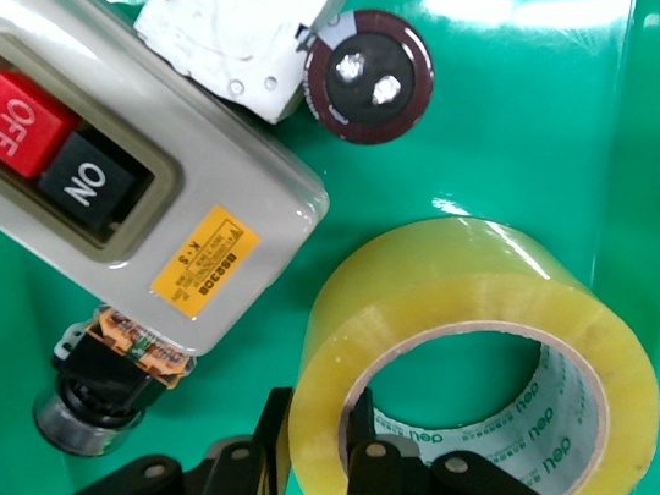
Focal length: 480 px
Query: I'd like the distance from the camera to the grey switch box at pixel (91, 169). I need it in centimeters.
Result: It's about 11.3 cm away.
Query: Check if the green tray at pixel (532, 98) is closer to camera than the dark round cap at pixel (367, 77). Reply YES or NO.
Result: NO
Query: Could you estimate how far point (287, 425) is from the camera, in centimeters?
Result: Point (287, 425) sits about 14.4 cm away.
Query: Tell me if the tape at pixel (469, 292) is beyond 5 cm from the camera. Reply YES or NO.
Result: YES
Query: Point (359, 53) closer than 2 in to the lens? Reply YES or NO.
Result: NO
